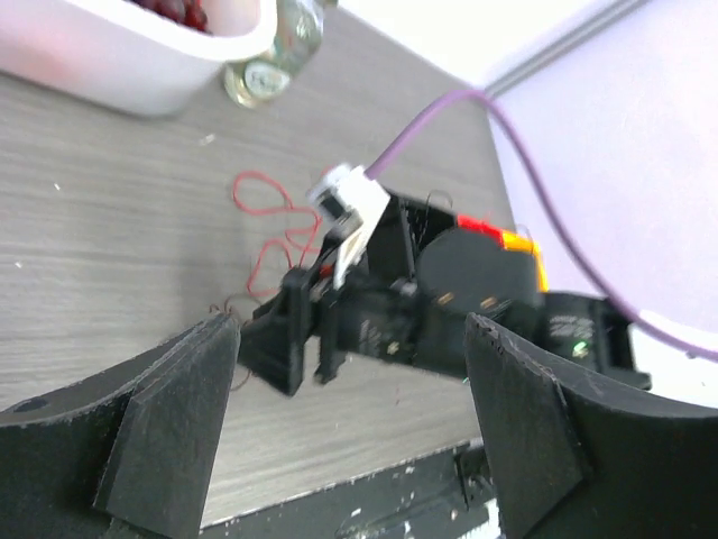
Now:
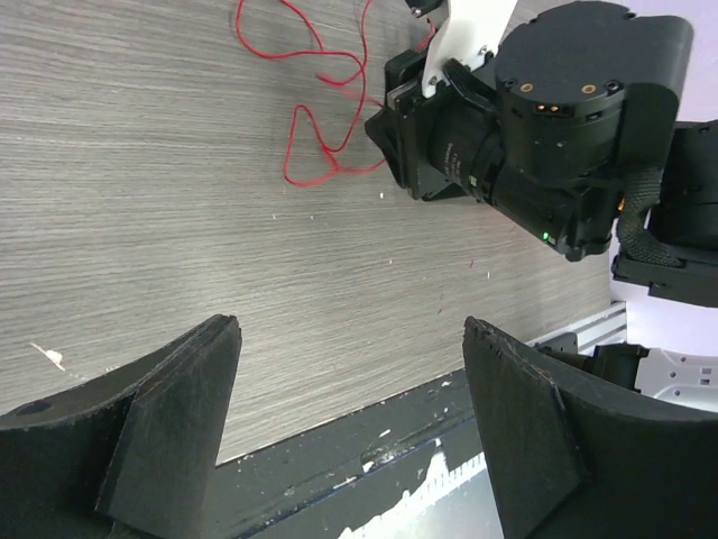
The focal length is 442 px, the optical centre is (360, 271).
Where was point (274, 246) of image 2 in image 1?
hidden
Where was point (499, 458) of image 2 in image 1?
on the gripper
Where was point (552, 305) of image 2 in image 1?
hidden
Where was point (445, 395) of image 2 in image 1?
[410, 481]
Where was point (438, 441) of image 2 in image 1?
[407, 526]
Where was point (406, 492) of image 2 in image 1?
out of view
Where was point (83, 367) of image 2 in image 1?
hidden
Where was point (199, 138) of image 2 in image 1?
[206, 264]
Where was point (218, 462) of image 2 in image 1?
[209, 523]
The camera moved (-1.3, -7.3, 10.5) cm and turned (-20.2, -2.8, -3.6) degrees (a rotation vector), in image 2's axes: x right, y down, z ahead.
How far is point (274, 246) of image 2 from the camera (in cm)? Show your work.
Same point in image 1: hidden, so can't triangulate
Estimated depth ≈ 33.7 cm
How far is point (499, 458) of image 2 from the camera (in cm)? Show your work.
Same point in image 1: it moves with the camera, so can't triangulate
Estimated depth ≈ 11.1 cm
